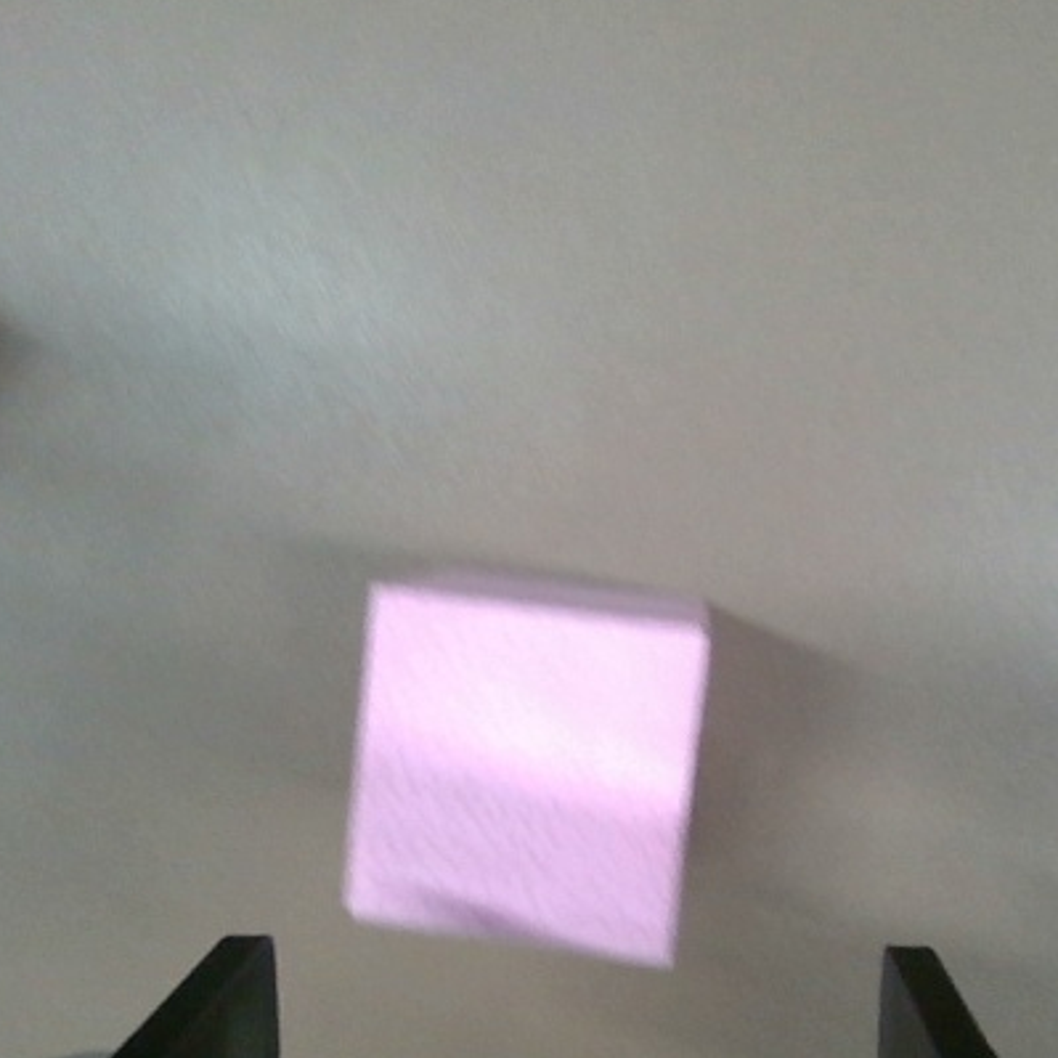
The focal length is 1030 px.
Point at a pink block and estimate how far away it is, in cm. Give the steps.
Position in the image: (526, 709)
Edges: (358, 745), (690, 784)
Apparent size = sqrt((690 - 358)^2 + (784 - 745)^2) = 334 px
Physical size: about 5.9 cm
Depth = focal length * physical size / apparent size = 1030 * 5.9 / 334 = 18.2 cm
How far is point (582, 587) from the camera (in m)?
0.238
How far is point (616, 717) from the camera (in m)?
0.178
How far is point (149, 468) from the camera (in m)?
0.241
